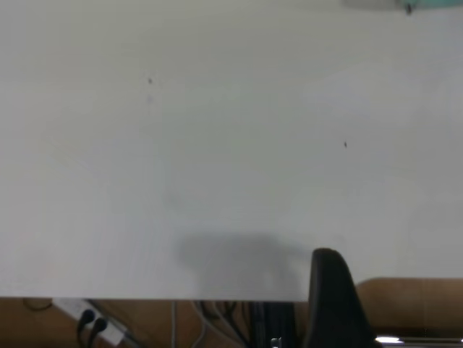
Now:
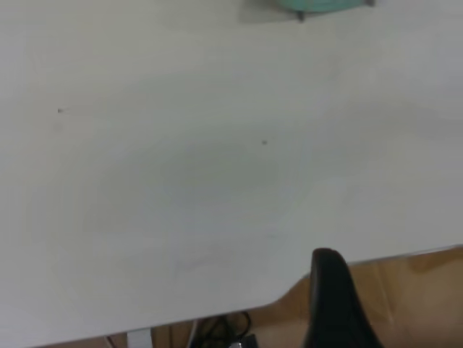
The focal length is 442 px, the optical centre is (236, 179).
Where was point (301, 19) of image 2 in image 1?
[409, 10]
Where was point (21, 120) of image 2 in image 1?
[114, 85]
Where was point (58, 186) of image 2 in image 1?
[144, 158]
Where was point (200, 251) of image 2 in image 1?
[266, 242]
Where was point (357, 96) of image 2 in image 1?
[453, 108]
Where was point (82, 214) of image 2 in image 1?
[164, 189]
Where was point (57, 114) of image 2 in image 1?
[148, 83]
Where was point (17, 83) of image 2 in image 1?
[112, 45]
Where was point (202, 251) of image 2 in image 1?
[268, 243]
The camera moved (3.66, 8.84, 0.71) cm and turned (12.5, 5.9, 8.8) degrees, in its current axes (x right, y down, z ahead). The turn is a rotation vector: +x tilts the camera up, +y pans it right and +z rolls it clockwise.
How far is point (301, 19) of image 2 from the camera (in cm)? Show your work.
Same point in image 1: (409, 10)
Lens distortion: small
With the camera's turn undone = (409, 10) rotated by (-12.5, -5.9, -8.8) degrees = (332, 98)
Disparity in y = 98 - 19 = 79 px
Pixels from centre = 98 - 179 = -81 px
Depth = (focal length * move down - pixels from centre * move ahead) / disparity = (442 * 8.84 - (-81) * 0.71) / 79 = (3907.28 - (-57.51)) / 79 = 3964.79 / 79 = 50.2 cm
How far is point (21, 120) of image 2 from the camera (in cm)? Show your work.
Same point in image 1: (114, 85)
Lens distortion: small
With the camera's turn undone = (114, 85) rotated by (-12.5, -5.9, -8.8) degrees = (60, 204)
Disparity in y = 204 - 120 = 84 px
Pixels from centre = 204 - 179 = 25 px
Depth = (focal length * move down - pixels from centre * move ahead) / disparity = (442 * 8.84 - 25 * 0.71) / 84 = (3907.28 - 17.75) / 84 = 3889.53 / 84 = 46.3 cm
